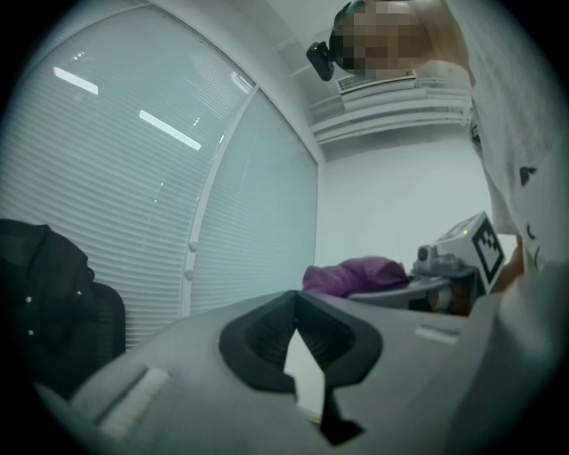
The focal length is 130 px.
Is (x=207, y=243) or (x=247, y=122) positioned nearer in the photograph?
(x=207, y=243)

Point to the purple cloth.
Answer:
[351, 274]

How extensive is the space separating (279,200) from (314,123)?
1.604m

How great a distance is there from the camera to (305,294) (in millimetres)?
100

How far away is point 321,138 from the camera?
1648mm

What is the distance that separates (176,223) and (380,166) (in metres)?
1.995

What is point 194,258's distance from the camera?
0.442 meters

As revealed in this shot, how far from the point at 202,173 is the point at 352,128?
5.941ft

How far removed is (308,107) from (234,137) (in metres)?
1.626

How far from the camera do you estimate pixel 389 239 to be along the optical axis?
1.123 m

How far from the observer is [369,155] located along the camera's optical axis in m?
1.545

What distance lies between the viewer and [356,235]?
1300 mm

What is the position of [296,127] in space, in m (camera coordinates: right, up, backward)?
(0.072, 1.053, -1.237)

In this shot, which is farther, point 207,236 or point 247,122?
point 247,122

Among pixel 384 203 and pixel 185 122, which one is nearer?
pixel 185 122

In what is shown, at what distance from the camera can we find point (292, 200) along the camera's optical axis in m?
1.091

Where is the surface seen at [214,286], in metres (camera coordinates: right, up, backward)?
(-0.330, -0.266, -0.517)

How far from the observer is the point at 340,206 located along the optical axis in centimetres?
150.2
